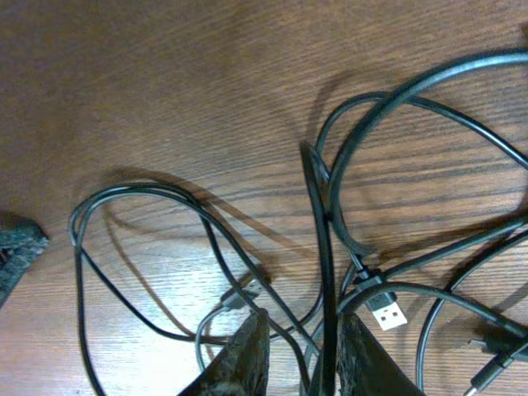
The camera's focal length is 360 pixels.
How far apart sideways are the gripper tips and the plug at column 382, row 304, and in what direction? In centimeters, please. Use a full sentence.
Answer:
The left/right gap between the gripper fingers and the plug at column 382, row 304 measures 3.7 cm to the right.
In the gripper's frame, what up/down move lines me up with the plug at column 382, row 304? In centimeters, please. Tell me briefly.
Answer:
Move 5.1 cm down.
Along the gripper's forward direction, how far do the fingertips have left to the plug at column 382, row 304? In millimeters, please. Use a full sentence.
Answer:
The along-axis distance from the fingertips to the plug at column 382, row 304 works out to 68 mm.
